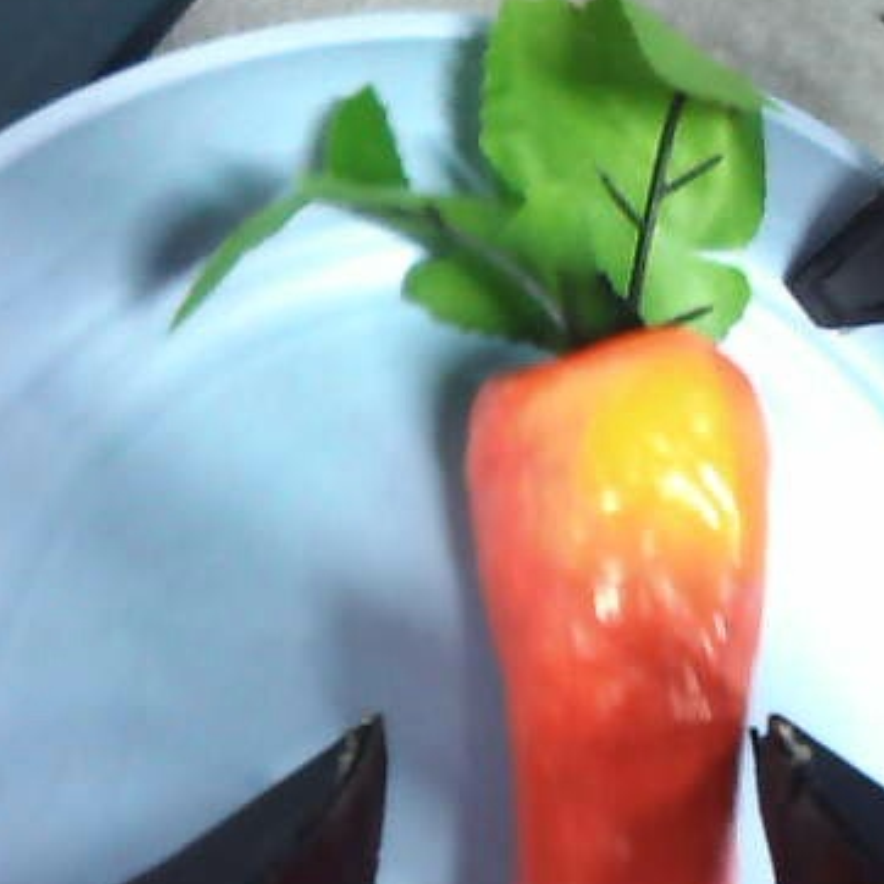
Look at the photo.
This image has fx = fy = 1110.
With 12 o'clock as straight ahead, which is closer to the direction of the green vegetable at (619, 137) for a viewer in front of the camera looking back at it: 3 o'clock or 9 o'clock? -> 9 o'clock.
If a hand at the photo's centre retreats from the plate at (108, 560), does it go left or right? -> Right.
